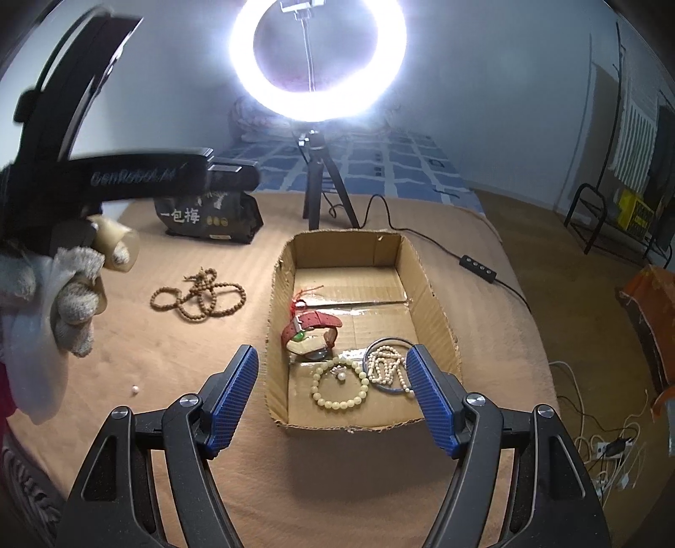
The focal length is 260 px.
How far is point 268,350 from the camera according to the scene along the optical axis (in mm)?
225

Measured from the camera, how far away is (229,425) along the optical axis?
76mm

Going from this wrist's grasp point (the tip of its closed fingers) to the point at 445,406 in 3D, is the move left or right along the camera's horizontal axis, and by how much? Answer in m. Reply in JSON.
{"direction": "right", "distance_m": 0.036}

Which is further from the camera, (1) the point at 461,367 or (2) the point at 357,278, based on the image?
(2) the point at 357,278

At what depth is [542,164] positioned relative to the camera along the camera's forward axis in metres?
1.219

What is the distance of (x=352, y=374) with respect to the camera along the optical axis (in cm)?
26.5

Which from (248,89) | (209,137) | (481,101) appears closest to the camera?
(248,89)

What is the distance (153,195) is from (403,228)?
465 mm

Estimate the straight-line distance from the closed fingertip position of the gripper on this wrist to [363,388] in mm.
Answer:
142

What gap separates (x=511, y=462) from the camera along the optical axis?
6.99 inches

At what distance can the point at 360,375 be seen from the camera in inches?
10.18

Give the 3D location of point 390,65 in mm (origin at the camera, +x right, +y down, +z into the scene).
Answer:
(71, -265, 232)

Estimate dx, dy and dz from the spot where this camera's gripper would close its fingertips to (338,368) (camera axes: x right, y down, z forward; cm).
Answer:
(0.5, 5.9, 14.1)

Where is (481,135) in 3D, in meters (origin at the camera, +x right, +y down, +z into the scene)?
(0.940, -0.911, 1.253)

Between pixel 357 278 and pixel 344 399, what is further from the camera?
pixel 357 278

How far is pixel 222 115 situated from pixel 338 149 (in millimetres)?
571

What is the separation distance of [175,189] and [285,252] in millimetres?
253

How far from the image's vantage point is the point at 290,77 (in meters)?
0.286

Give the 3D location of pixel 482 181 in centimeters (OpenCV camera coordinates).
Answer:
(102.1, -67.5, 145.8)

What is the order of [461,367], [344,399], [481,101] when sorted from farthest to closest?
[481,101], [461,367], [344,399]

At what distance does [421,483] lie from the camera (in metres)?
0.180

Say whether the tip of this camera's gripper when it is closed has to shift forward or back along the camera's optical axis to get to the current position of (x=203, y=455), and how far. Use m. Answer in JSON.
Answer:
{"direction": "back", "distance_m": 0.071}

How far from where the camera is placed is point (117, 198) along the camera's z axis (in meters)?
0.067

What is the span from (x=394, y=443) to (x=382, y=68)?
0.425 m

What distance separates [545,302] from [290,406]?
103.3cm

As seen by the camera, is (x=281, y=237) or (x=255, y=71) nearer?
(x=255, y=71)

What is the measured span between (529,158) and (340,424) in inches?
75.80
